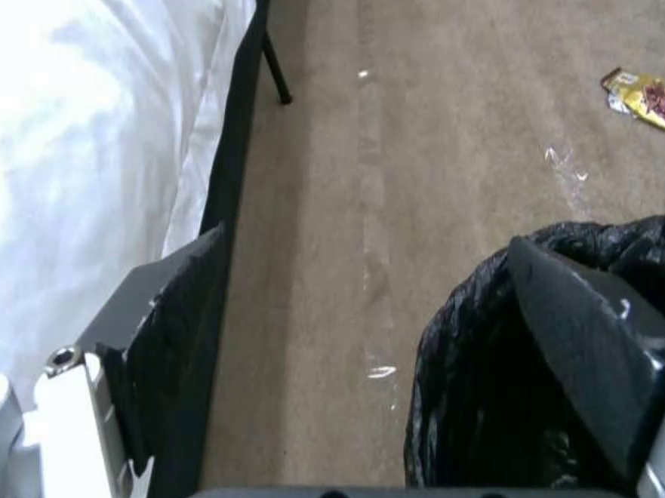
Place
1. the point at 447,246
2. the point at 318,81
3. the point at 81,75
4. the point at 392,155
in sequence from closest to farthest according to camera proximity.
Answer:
the point at 81,75
the point at 447,246
the point at 392,155
the point at 318,81

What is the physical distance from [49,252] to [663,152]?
0.83m

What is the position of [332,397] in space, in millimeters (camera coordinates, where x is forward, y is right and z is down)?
(576, 0, 174)

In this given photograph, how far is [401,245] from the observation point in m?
0.67

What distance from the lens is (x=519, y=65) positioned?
78.8 cm

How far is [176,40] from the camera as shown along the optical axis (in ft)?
1.16

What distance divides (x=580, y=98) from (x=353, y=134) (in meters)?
0.45

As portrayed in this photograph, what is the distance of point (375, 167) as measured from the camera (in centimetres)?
77.0

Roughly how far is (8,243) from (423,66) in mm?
846

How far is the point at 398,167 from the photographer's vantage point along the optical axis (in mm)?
753

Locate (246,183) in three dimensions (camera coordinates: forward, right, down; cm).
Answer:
(86.1, -20.1, -11.4)

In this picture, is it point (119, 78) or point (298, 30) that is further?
point (298, 30)

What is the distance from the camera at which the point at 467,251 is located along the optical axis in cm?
62.5

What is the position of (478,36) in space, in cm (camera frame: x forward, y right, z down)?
(86.8, 34.8, -38.0)

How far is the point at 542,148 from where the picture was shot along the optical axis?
2.217 feet

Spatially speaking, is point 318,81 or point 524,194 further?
point 318,81

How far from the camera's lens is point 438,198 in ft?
2.26

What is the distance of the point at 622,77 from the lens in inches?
27.14

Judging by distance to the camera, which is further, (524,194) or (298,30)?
(298,30)

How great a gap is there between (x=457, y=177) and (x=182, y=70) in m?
0.51

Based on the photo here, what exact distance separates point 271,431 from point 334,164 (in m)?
0.43

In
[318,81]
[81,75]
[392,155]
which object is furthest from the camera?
[318,81]

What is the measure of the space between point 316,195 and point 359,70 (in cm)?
31.8
